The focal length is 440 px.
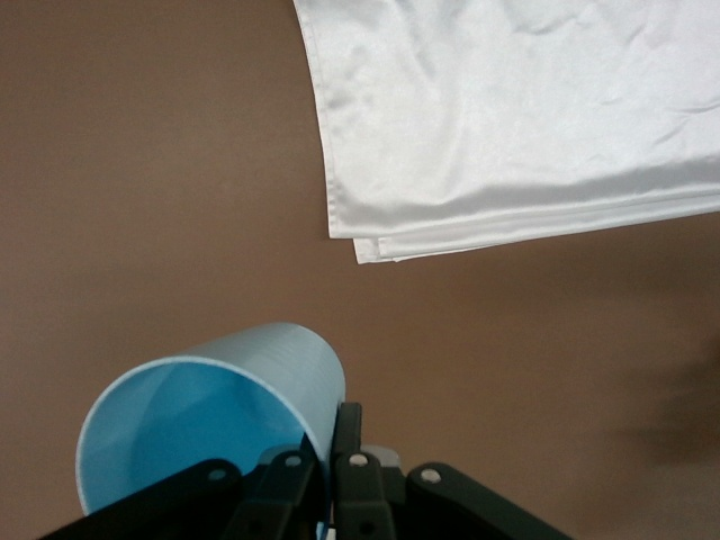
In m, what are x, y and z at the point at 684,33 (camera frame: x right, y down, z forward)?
(0.323, -0.243, 0.436)

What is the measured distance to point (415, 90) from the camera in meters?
0.48

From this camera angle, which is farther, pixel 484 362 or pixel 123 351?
pixel 123 351

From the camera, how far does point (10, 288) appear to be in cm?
60.9

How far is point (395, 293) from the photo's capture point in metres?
0.54

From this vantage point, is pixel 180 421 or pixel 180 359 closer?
pixel 180 359

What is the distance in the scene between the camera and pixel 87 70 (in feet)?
1.71

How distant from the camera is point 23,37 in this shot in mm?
519

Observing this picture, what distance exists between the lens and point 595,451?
0.56 meters

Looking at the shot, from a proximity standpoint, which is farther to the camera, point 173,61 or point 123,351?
point 123,351

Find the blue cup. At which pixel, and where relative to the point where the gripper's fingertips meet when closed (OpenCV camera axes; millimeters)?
(215, 422), offset (-51, -1, 15)

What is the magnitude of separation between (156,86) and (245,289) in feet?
0.87

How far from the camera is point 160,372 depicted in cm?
15.3

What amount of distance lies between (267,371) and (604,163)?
1.565ft

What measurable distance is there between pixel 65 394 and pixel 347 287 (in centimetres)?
46.2

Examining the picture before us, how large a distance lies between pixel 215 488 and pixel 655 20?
560 millimetres

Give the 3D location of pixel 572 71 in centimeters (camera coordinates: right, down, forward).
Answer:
(22.0, -21.5, 45.6)

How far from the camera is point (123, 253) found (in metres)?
0.57
